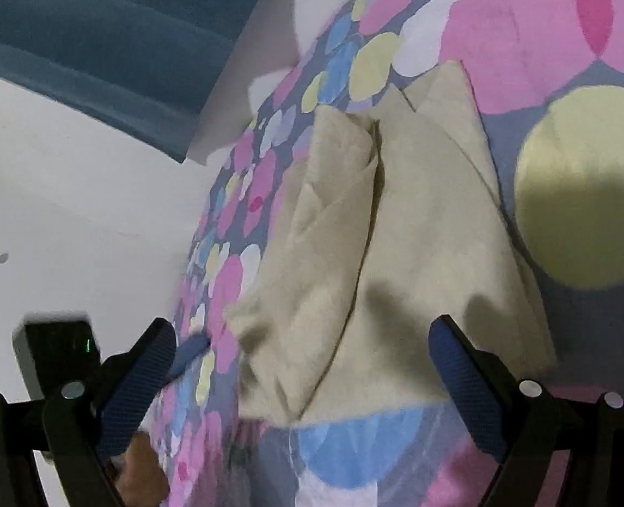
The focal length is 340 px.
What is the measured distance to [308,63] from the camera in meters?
0.599

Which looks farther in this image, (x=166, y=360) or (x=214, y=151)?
(x=214, y=151)

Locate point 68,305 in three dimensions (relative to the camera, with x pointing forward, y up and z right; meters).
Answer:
(1.067, -0.225, -0.958)

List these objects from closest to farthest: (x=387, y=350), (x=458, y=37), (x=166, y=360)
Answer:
(x=166, y=360) → (x=387, y=350) → (x=458, y=37)

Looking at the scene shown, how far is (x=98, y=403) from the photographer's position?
0.215 ft

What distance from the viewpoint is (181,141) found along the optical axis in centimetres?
81.5

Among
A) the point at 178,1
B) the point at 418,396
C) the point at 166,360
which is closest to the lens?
the point at 166,360

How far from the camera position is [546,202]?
0.134m

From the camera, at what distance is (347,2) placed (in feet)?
1.729

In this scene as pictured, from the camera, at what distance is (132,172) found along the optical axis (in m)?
1.020

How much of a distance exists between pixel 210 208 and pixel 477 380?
987 mm

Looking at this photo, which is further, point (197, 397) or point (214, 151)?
point (214, 151)

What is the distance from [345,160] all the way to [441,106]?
9.6cm

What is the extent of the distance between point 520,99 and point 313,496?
292 millimetres

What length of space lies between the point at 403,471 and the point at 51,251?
1469 mm

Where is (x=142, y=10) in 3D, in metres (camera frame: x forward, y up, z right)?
(0.467, 0.468, -0.330)

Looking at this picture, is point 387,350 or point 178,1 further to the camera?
point 178,1

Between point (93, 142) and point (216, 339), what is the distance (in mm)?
839

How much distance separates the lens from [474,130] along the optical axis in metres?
0.182

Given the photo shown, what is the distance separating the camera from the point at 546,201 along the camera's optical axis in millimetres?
135

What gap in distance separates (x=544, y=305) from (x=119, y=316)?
138.5 centimetres

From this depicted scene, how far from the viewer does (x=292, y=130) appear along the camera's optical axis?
540mm

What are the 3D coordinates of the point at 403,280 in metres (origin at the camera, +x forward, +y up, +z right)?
(0.204, -0.017, 0.057)
